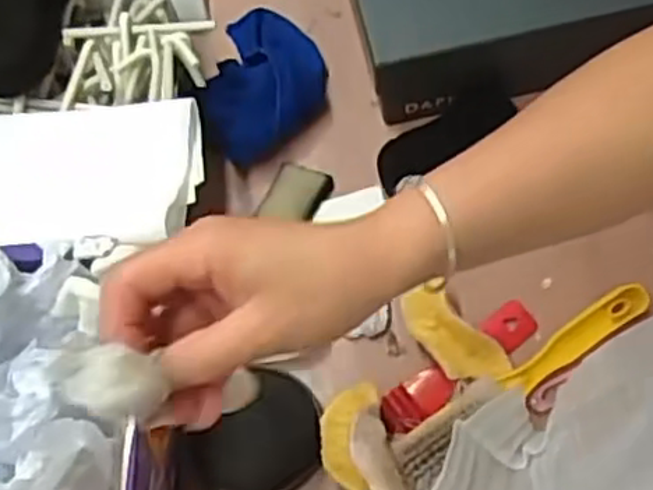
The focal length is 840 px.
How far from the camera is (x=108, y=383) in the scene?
0.346m

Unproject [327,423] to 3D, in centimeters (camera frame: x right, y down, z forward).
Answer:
(0.2, 12.8, 60.2)

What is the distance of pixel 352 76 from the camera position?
742 millimetres

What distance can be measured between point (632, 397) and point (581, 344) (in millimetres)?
84

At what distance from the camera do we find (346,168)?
710 millimetres

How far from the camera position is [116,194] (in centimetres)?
63.7

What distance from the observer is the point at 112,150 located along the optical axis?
630 mm

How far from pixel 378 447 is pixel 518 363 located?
140 mm

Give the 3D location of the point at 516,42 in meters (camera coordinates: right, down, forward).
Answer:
(0.149, -0.157, 0.640)

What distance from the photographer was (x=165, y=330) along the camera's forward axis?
39.5 centimetres

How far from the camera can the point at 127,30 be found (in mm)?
655

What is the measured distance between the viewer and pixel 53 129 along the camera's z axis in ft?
2.053

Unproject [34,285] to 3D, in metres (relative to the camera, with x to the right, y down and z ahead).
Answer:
(-0.165, 0.024, 0.511)

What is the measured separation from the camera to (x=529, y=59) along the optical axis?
2.159ft
